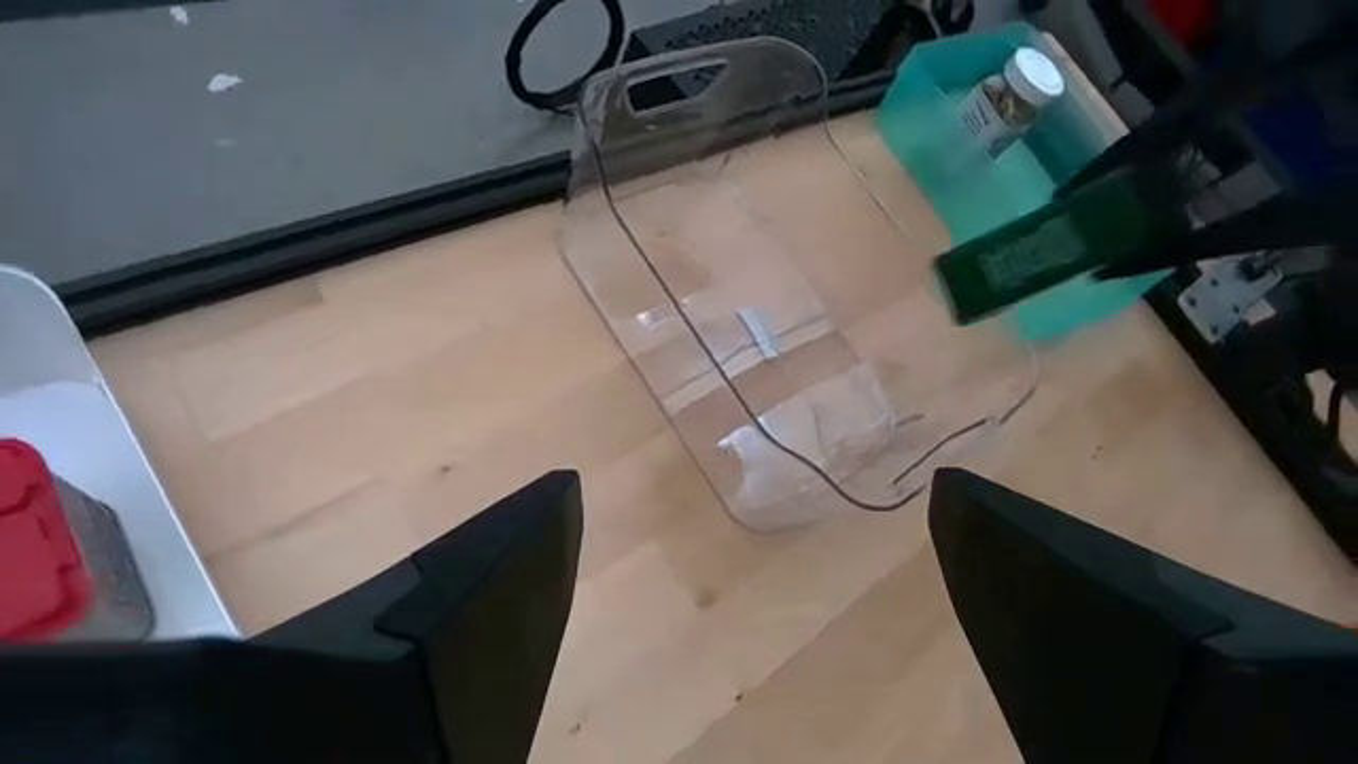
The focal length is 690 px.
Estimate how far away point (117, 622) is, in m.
0.231
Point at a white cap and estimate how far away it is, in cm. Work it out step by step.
Location: (1034, 81)
Opposite edges: (1014, 56), (1054, 96)
Size in pixels = √((1054 - 1014)² + (96 - 56)²) = 57 px
Physical size ≈ 4.2 cm
Distance from the camera = focal length × physical size / size in pixels = 690 × 4.2 / 57 = 50.8 cm
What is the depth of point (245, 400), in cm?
32.1
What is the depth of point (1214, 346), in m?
0.611
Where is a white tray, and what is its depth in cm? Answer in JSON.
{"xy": [58, 406], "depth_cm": 29.1}
